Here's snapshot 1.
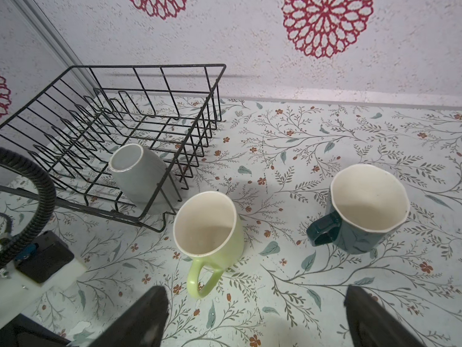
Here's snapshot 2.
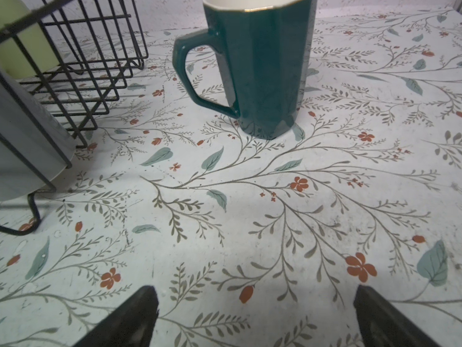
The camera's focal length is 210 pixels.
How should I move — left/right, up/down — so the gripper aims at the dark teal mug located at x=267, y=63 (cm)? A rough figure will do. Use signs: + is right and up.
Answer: (1, 9)
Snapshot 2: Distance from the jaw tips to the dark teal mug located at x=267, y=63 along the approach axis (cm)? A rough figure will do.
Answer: 11
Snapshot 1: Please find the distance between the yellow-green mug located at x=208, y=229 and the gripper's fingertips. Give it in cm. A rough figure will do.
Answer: 25
